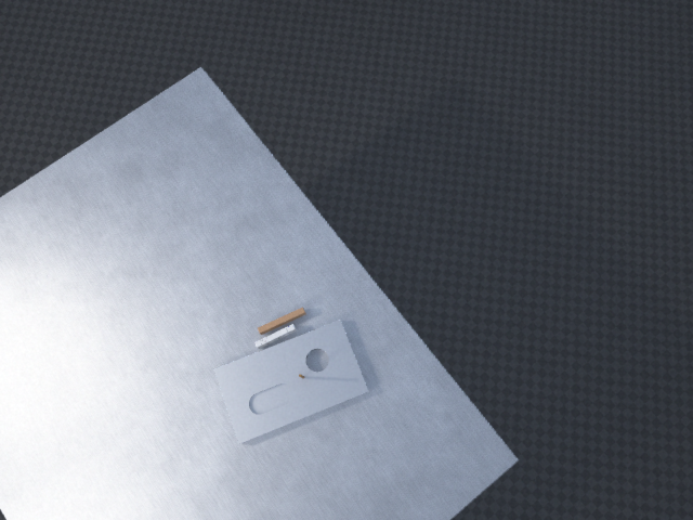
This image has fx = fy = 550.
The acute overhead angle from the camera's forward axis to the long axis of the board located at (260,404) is 68°.
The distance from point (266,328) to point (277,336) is 21mm.
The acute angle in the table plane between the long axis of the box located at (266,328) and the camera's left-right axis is 25°.
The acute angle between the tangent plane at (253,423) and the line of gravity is 90°.
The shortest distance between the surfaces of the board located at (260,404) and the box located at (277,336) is 6mm.
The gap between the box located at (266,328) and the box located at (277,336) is 9mm.
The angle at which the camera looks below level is 76°.
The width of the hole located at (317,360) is 35mm.
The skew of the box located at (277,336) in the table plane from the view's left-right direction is 26°.
